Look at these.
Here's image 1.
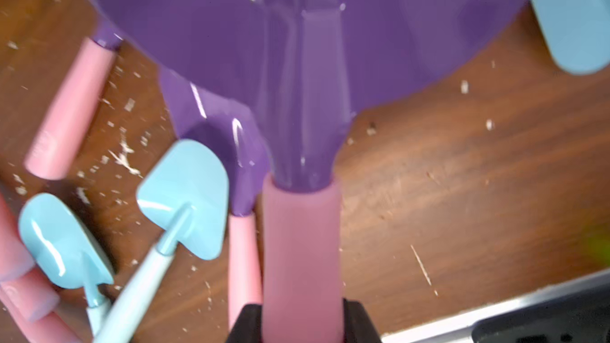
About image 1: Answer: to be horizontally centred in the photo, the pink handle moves right.
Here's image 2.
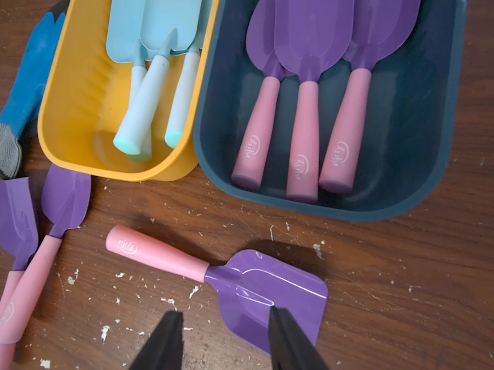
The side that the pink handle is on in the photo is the left.
